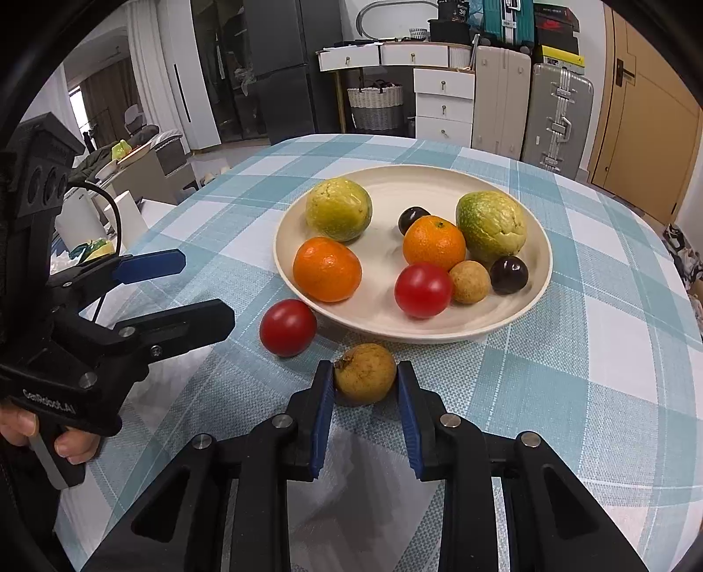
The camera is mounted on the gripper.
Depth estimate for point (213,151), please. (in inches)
93.2 inches

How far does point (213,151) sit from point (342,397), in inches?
132.2 inches

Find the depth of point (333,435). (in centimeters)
12.4 centimeters

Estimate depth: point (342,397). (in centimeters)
12.2 centimeters

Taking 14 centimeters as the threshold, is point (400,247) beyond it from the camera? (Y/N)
Y

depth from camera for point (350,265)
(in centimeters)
15.6 centimeters

